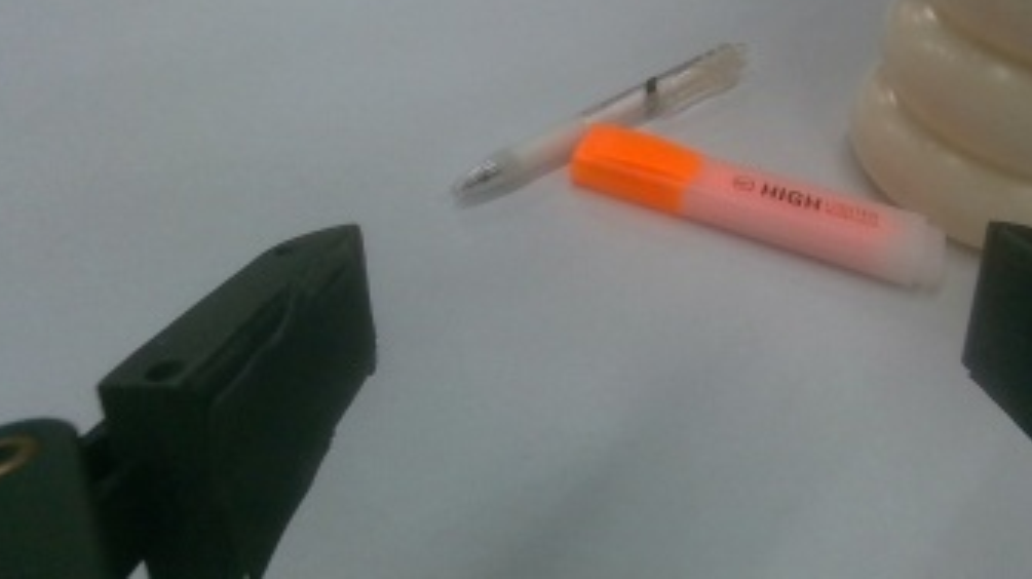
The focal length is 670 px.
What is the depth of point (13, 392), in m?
0.16
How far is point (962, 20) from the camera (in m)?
0.19
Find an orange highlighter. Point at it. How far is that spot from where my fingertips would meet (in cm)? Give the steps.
Where the fingertips would meet: at (660, 254), depth ≈ 11.4 cm
Orange highlighter: at (873, 238), depth ≈ 20.4 cm
Ahead = object depth − fingertip depth = 20.4 − 11.4 = 9.0 cm
Right of the fingertips ≈ 7.3 cm
Down from the fingertips ≈ 0.1 cm
Straight-line distance = √(ahead² + right² + down²) = √(9.0² + 7.3² + 0.1²) = 11.6 cm
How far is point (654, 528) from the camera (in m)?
0.15
